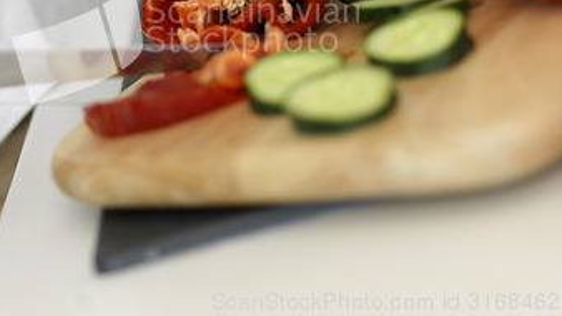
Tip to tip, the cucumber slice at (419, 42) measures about 4.2 cm.
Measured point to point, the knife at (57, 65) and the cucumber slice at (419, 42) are 15.5 cm apart.
